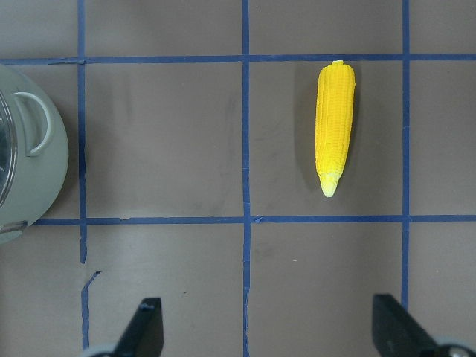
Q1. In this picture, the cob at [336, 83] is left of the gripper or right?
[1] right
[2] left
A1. 1

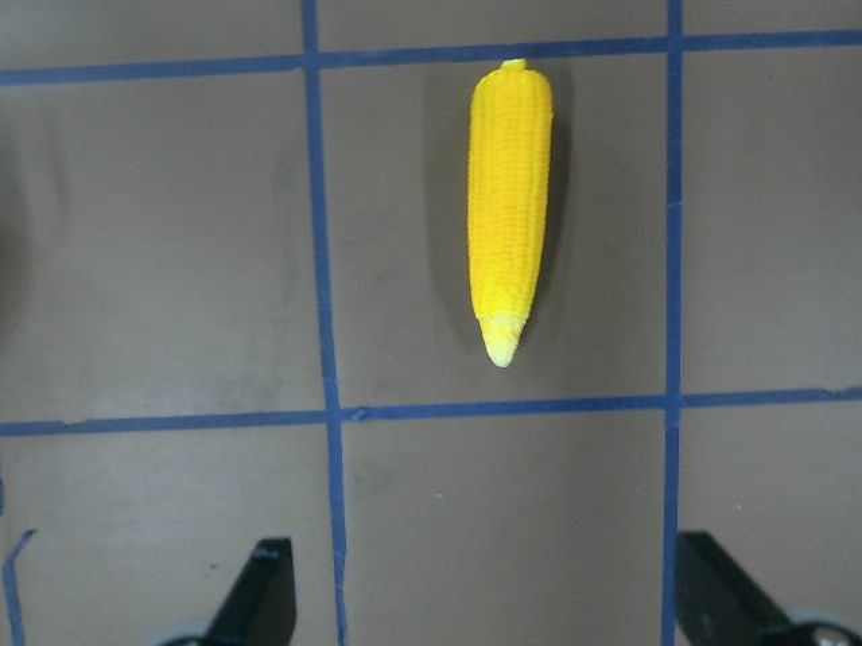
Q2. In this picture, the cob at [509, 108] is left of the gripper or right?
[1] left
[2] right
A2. 2

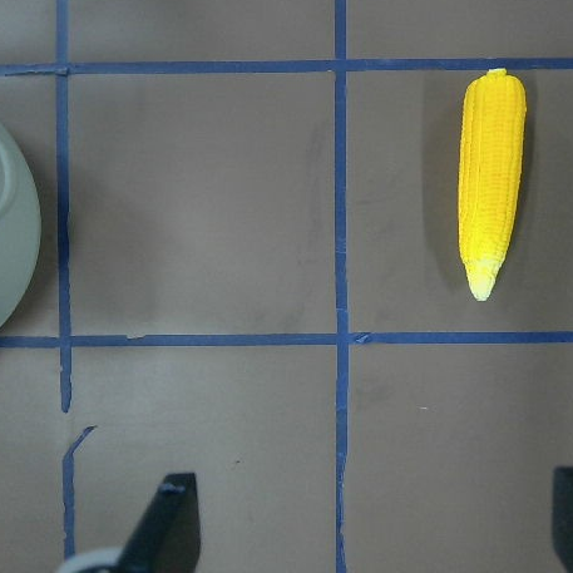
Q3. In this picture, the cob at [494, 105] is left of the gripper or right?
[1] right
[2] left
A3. 1

